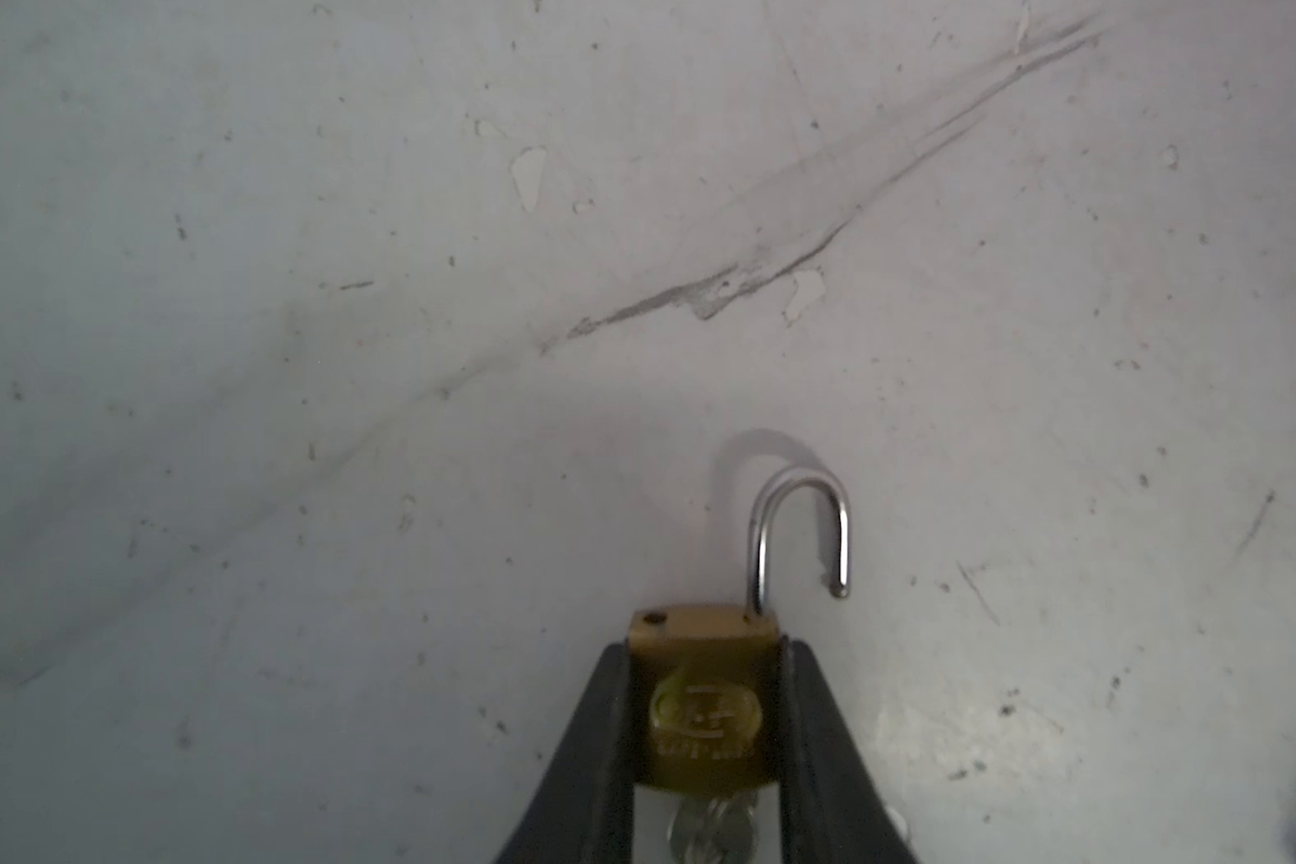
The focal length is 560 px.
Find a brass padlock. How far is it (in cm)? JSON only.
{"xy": [703, 649], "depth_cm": 8.8}
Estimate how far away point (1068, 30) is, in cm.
11.0
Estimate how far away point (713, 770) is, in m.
0.083
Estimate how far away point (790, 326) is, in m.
0.104
